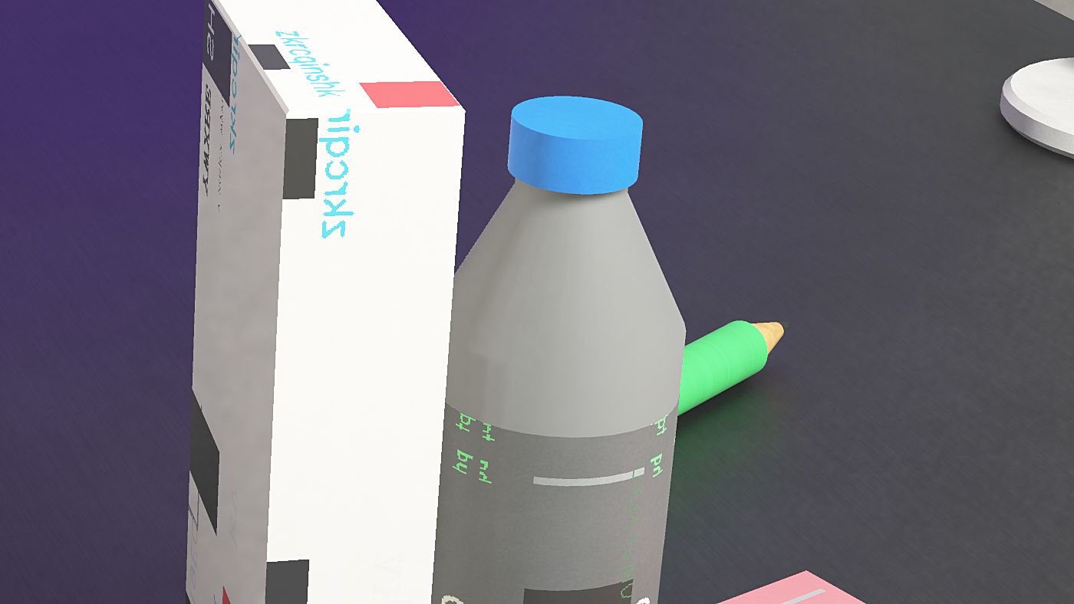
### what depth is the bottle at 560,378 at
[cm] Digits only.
62.5

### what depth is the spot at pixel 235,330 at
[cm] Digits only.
63.5

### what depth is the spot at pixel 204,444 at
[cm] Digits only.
68.0

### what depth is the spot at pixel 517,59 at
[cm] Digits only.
121.3

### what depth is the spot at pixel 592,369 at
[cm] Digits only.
62.5

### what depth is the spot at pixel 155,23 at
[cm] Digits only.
122.1

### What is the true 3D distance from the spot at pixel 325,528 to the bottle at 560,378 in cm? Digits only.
6.3

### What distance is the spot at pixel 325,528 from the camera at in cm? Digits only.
61.3

